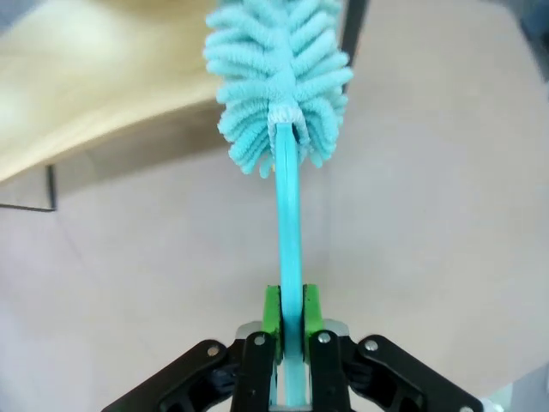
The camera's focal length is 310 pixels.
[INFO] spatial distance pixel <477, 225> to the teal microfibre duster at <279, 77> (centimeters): 31.3
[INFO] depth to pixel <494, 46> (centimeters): 30.4
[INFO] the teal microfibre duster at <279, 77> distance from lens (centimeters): 12.6
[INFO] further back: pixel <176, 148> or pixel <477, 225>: pixel <176, 148>
